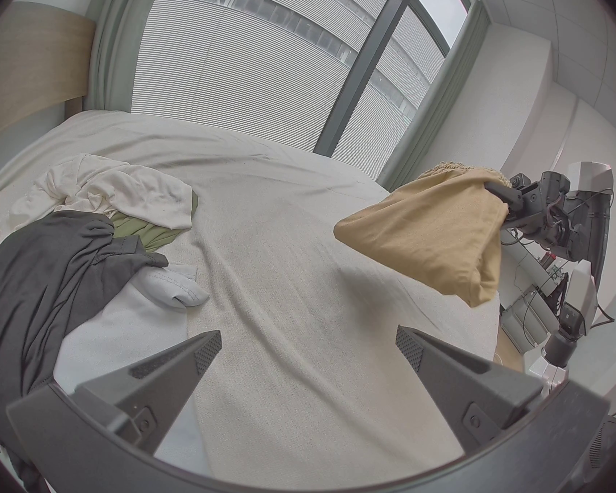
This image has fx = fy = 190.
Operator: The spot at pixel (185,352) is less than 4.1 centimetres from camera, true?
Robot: No
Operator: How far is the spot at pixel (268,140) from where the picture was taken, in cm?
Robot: Around 100.1 centimetres
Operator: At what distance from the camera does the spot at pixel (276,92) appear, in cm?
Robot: Around 96.1 centimetres
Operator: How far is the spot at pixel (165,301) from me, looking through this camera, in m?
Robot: Around 0.161 metres
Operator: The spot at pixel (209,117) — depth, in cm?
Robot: Around 88.2 centimetres
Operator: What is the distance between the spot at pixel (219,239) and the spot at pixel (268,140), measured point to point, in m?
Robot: Around 0.945 metres
